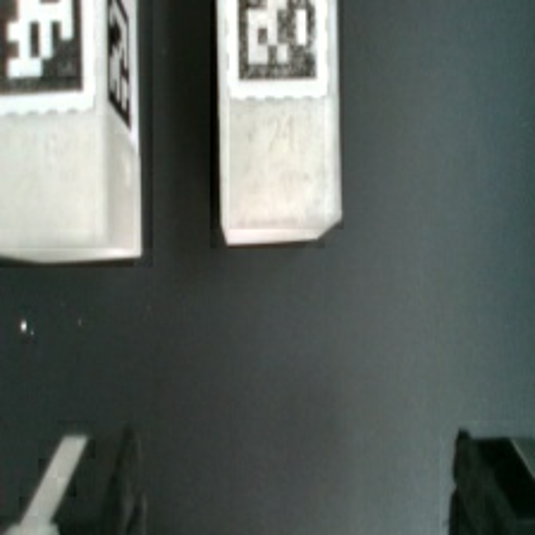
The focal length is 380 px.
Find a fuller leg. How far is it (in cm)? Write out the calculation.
Position in the image: (283, 120)
Endpoints: (219, 123), (338, 121)
Size in pixels = sqrt((338 - 219)**2 + (123 - 121)**2) = 119 px
Physical size ~ 3.0 cm
Depth = focal length * physical size / size in pixels = 380 * 3.0 / 119 = 9.6 cm
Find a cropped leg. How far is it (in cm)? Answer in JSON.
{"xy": [68, 144], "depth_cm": 9.0}
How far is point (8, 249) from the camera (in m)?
0.089
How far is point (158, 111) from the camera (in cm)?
12.1
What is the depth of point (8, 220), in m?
0.088
